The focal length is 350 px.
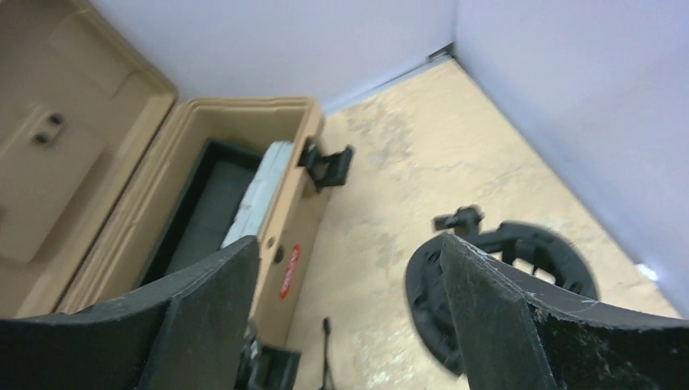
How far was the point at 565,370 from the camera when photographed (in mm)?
61

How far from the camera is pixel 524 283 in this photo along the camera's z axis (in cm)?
9.1

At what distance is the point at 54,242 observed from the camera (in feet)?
1.420

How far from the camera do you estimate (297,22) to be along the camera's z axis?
567mm

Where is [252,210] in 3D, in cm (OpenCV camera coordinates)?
(-12.8, 1.3, 45.6)

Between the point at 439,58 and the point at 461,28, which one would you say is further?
the point at 439,58

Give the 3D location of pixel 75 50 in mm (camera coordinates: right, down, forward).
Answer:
(-354, -192, 449)

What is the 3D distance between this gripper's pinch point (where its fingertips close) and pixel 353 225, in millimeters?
435

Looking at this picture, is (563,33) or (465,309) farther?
(563,33)

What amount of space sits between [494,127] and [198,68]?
19.82 inches

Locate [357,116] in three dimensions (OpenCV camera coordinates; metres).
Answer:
(0.013, -0.164, 0.695)

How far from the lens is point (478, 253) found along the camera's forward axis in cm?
11.5

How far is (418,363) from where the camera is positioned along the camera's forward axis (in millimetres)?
464

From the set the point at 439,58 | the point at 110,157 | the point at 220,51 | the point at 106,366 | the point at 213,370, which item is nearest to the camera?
the point at 106,366

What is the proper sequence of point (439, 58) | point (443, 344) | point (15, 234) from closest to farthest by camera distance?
point (443, 344), point (15, 234), point (439, 58)

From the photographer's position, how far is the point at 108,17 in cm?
46.1

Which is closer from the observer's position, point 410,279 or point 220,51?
point 410,279

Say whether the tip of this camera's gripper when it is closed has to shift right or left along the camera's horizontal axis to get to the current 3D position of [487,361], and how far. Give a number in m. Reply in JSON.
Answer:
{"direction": "right", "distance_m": 0.039}

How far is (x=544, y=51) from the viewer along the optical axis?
0.486 meters

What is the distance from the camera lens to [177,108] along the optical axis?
21.75 inches

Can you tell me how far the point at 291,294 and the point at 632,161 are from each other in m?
0.477

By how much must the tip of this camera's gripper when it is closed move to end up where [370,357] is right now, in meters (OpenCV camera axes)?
(0.029, 0.190, 0.333)

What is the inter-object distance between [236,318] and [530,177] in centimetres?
54.2

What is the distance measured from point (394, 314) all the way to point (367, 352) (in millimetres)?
63

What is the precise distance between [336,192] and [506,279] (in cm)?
53.3

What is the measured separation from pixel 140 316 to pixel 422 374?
0.461m

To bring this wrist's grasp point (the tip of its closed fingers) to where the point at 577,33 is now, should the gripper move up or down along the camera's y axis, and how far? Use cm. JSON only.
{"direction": "up", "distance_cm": 22.6}
